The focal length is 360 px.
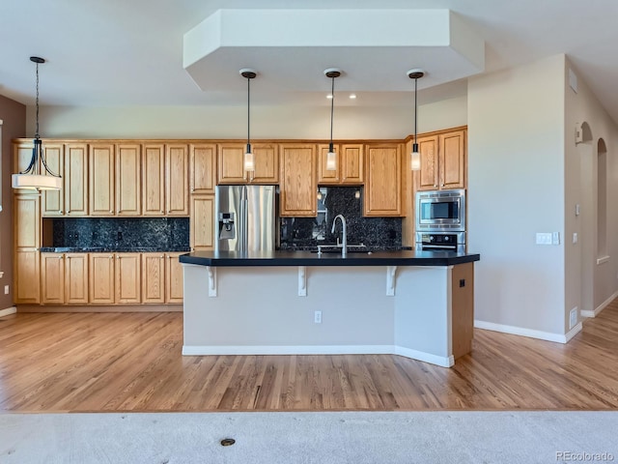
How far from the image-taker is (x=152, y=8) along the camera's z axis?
287cm

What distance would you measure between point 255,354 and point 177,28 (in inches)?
118

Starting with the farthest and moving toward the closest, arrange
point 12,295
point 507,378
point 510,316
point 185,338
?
point 12,295, point 510,316, point 185,338, point 507,378

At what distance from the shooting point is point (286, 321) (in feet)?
11.0

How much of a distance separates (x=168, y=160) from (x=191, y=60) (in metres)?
2.26

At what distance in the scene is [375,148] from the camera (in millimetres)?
5211

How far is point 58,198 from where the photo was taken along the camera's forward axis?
5059 mm

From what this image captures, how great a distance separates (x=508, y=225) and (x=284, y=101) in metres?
3.41

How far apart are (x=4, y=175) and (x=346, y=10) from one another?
4.97 metres

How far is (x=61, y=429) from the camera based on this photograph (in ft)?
6.89

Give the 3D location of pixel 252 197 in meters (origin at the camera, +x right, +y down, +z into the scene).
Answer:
(-0.78, -0.47, 4.95)

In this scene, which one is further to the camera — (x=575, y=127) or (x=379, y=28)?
(x=575, y=127)

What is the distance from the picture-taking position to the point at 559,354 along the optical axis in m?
3.34

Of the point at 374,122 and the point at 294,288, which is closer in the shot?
the point at 294,288

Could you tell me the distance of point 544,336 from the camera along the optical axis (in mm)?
3771

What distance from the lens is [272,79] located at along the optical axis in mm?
3506

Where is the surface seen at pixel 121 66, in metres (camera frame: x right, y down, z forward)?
(-2.09, -1.84, 3.99)

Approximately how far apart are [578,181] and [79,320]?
6282 millimetres

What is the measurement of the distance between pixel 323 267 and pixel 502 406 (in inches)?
67.3

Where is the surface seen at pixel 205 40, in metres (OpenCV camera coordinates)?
(-0.86, -1.59, 2.99)

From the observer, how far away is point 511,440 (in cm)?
199

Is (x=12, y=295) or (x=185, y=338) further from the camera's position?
(x=12, y=295)

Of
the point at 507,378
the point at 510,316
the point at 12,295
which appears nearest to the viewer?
the point at 507,378
